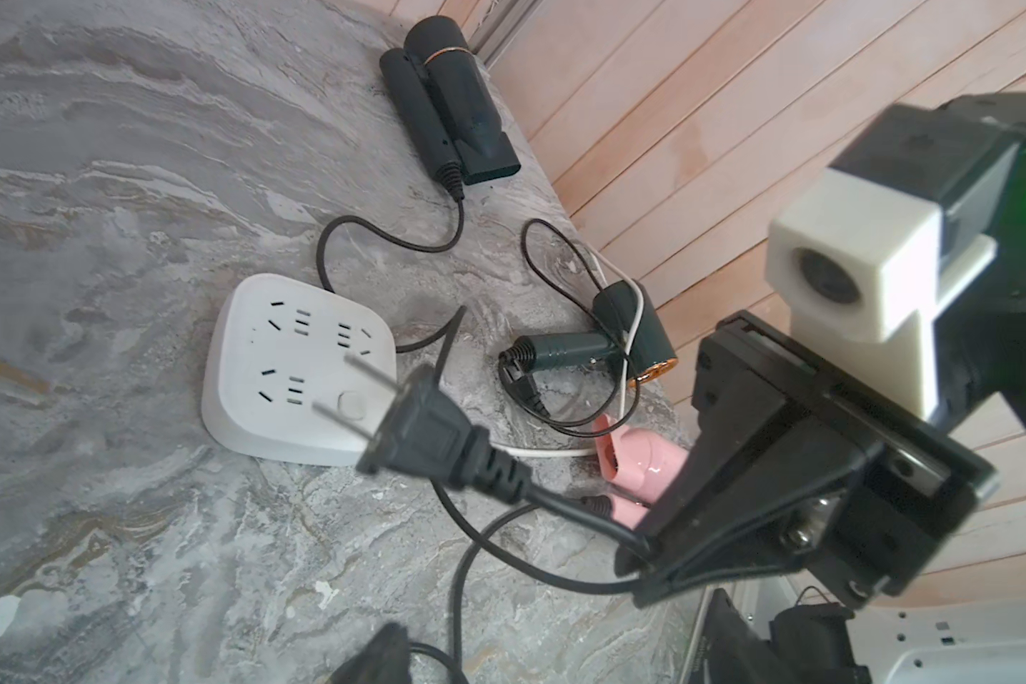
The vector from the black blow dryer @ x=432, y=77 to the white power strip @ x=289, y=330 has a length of 327 millimetres.
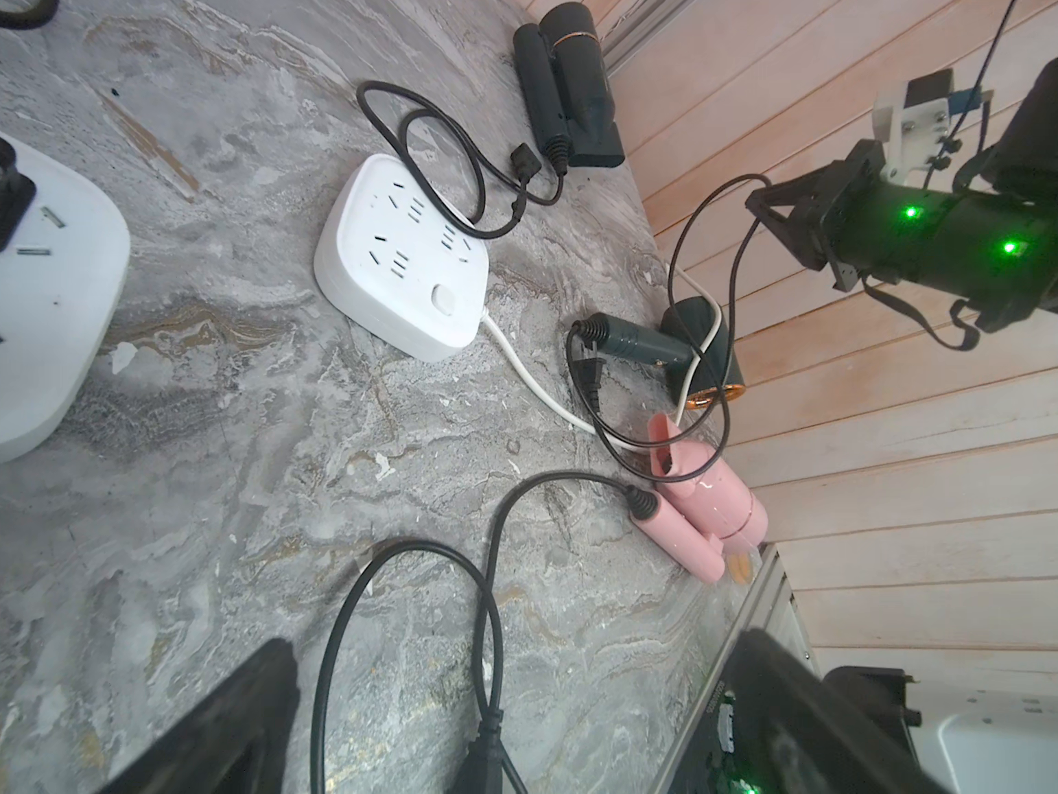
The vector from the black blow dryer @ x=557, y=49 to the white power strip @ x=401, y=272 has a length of 367 millimetres.
